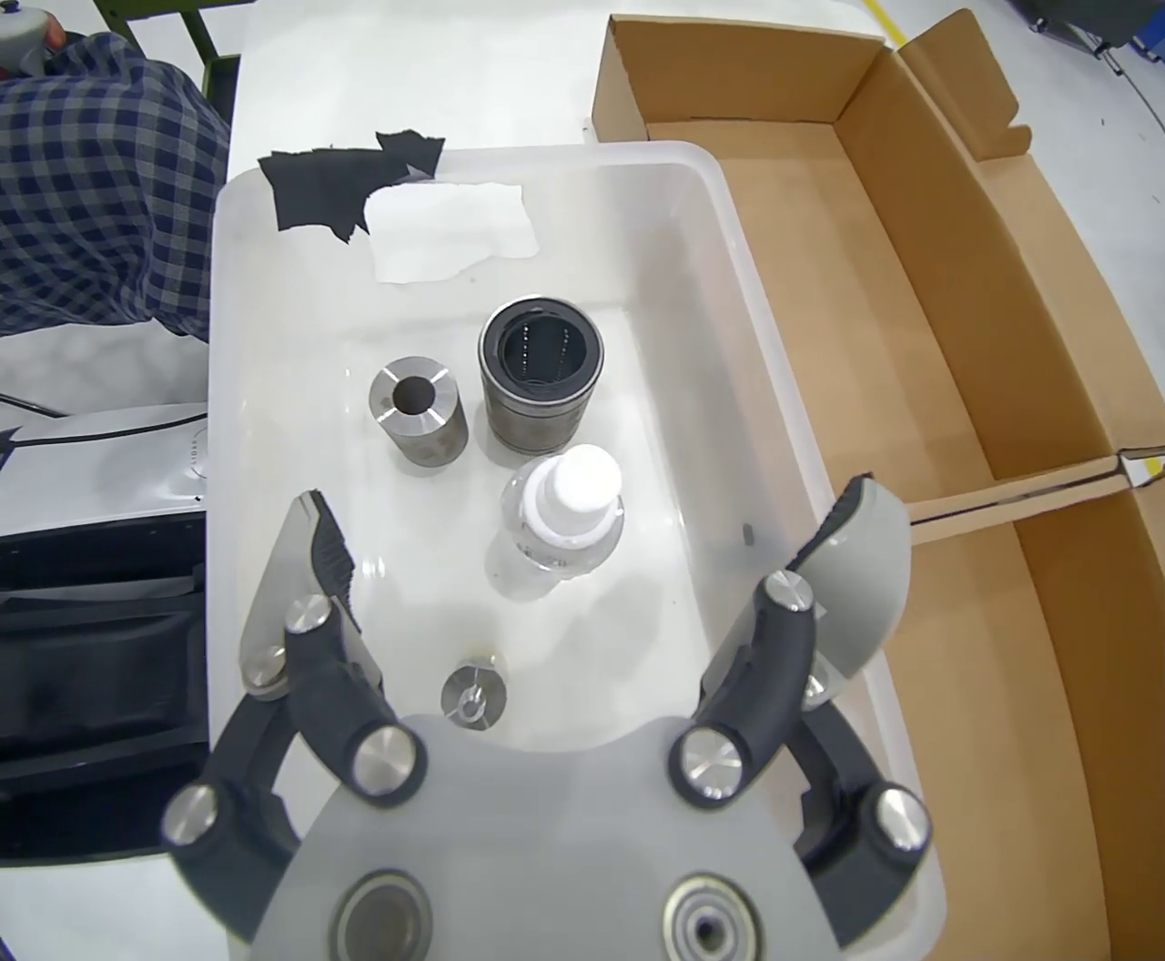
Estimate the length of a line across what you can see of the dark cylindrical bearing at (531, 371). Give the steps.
True size ≈ 4.9 cm
Endpoints: (479, 350), (589, 396)
Apparent size = √((589 − 479)² + (396 − 350)²) = 119 px
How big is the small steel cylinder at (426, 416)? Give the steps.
True size ≈ 5.5 cm
Endpoints: (391, 363), (454, 458)
Apparent size = √((454 − 391)² + (458 − 363)²) = 114 px
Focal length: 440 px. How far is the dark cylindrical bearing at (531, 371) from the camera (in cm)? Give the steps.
Distance = focal length × true size ÷ apparent size = 440 × 4.9 ÷ 119 = 18.1 cm
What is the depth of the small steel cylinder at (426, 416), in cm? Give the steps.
Distance = focal length × true size ÷ apparent size = 440 × 5.5 ÷ 114 = 21.2 cm
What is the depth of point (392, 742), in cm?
5.7
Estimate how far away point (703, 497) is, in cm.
21.7
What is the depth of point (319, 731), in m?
0.065
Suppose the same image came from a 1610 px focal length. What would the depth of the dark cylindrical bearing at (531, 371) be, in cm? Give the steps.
Distance = focal length × true size ÷ apparent size = 1610 × 4.9 ÷ 119 = 66.3 cm
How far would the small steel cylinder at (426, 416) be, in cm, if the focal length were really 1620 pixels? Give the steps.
Distance = focal length × true size ÷ apparent size = 1620 × 5.5 ÷ 114 = 78.2 cm
